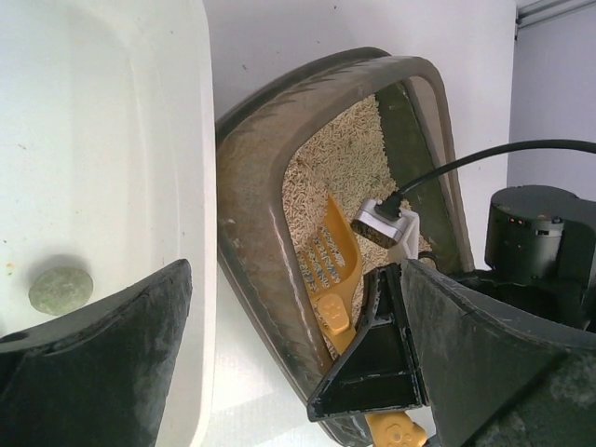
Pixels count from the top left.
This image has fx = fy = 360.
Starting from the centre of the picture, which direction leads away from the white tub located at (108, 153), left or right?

right

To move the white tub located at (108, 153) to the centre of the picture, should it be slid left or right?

right

